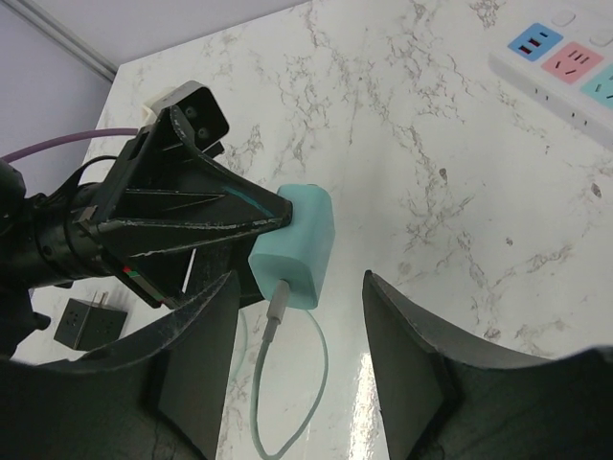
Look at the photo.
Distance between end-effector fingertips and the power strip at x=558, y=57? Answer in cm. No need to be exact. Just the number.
35
